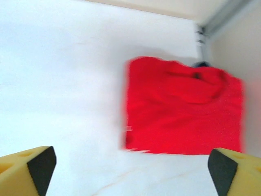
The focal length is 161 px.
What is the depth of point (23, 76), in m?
0.291
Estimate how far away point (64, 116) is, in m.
0.289
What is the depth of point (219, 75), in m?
0.331
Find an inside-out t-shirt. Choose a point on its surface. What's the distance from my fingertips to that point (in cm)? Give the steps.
Where the fingertips would meet: at (132, 155), depth ≈ 9.4 cm
Inside-out t-shirt: at (183, 106), depth ≈ 29.0 cm
Ahead = object depth - fingertip depth = 29.0 - 9.4 = 19.6 cm
Right of the fingertips ≈ 9.7 cm
Down from the fingertips ≈ -1.9 cm
Distance = √(ahead² + right² + down²) = √(19.6² + 9.7² + (-1.9)²) = 22.0 cm
